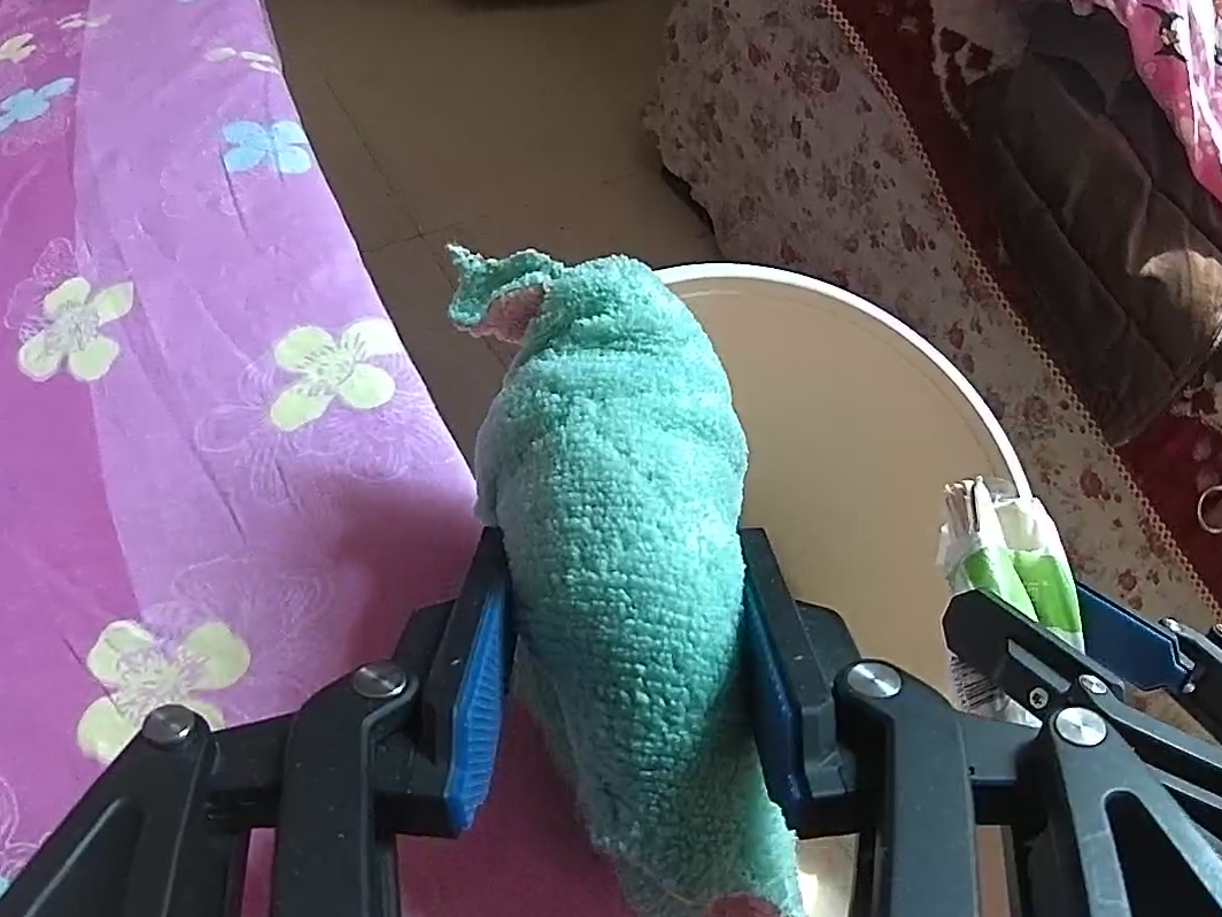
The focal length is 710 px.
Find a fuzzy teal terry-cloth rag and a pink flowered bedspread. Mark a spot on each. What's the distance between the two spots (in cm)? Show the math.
Fuzzy teal terry-cloth rag: at (608, 442), depth ≈ 10.6 cm
Pink flowered bedspread: at (110, 344), depth ≈ 15.7 cm
Gap in the image plane ≈ 13.8 cm
Depth gap = 15.7 - 10.6 = 5.1 cm
Straight-line distance = sqrt(gap in the image plane^2 + depth gap^2) = sqrt(13.8^2 + 5.1^2) = 14.7 cm
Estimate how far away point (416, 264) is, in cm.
78.1
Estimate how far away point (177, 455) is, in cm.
14.6
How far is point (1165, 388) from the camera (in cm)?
38.7
